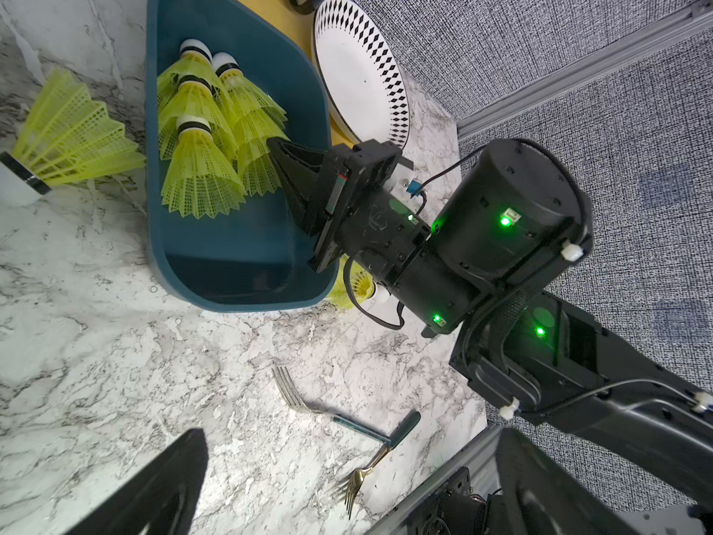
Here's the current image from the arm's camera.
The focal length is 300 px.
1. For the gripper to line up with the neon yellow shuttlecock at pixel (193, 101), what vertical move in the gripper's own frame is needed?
9.5 centimeters up
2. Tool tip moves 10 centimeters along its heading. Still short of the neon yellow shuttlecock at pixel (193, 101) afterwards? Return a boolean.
true
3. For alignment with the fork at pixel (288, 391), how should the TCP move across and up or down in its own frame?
5.8 centimeters to the left, 14.9 centimeters down
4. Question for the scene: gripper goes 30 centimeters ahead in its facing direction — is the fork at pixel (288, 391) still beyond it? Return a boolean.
false
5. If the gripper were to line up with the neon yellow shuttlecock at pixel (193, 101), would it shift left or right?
left
